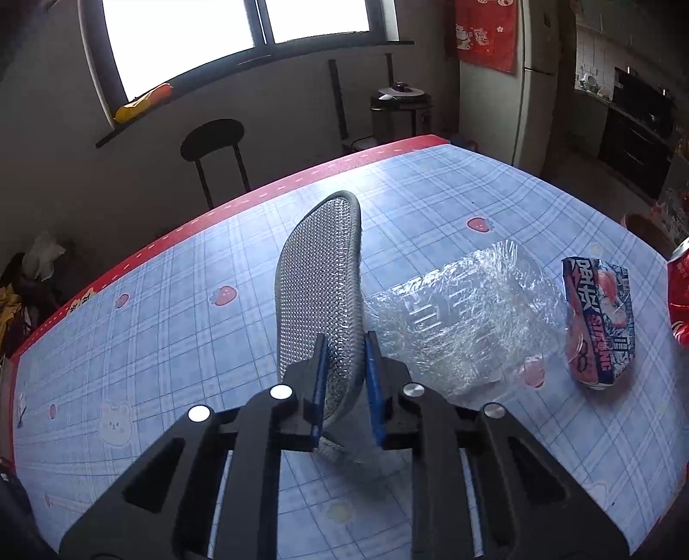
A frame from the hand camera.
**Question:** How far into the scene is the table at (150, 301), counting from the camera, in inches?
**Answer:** 9.9

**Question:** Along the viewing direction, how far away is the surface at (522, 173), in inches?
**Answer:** 11.3

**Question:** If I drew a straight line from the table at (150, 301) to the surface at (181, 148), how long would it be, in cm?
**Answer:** 77.5

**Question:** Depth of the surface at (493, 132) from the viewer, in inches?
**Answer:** 47.1

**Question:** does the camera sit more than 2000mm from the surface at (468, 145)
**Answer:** Nope

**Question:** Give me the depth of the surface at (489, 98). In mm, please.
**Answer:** 1070

